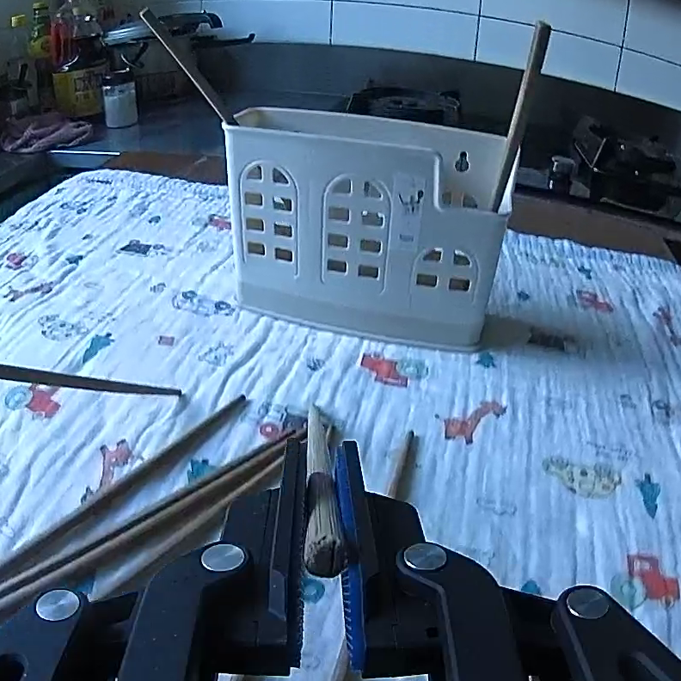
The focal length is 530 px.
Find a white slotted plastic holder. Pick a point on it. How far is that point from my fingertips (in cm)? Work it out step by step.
Where the fingertips would meet: pixel (317, 470), depth ≈ 12.9 cm
White slotted plastic holder: pixel (365, 230), depth ≈ 33.5 cm
Forward = object depth − fingertip depth = 33.5 − 12.9 = 20.6 cm
Right of the fingertips ≈ 3.2 cm
Down from the fingertips ≈ -9.7 cm
Straight-line distance = √(forward² + right² + down²) = √(20.6² + 3.2² + (-9.7)²) = 23.0 cm
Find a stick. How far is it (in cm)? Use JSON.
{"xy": [226, 412], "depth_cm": 31.3}
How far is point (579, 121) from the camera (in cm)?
89.9
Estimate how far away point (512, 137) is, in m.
0.260
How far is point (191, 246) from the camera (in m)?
0.490
